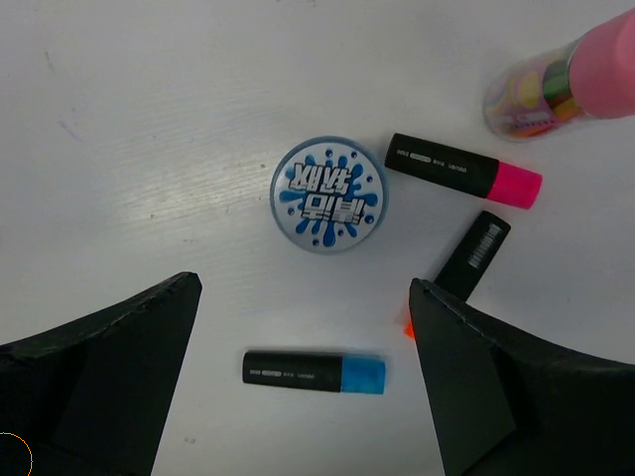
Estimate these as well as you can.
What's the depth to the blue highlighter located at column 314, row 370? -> 28.3 centimeters
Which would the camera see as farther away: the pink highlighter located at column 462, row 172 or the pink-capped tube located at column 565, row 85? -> The pink highlighter
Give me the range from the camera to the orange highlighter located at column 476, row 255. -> 26.9 centimeters
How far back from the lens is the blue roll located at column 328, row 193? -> 20.9 centimeters
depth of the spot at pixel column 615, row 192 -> 27.5 centimeters
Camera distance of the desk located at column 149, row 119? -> 26.9 centimeters
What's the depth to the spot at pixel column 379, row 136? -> 27.0 centimeters
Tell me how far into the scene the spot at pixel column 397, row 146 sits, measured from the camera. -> 26.1 centimeters
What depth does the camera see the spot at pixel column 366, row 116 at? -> 26.8 centimeters
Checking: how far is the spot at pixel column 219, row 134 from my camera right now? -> 27.1 centimeters
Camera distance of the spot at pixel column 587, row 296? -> 28.7 centimeters
